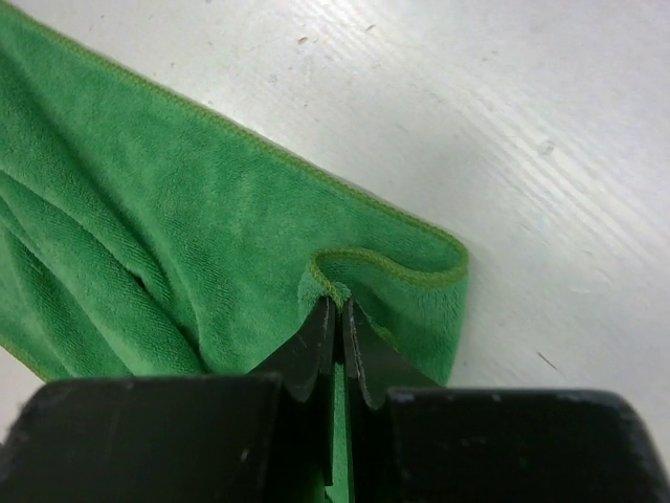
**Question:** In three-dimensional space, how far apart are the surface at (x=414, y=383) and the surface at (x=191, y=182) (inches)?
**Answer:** 6.7 in or so.

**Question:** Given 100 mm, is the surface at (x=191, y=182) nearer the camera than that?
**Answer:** no

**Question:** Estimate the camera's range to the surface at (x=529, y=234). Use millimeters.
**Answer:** Depth: 154 mm.

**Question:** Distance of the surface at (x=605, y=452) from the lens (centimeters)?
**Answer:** 3.0 cm, roughly.

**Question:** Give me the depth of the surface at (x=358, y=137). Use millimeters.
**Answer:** Maybe 163 mm.

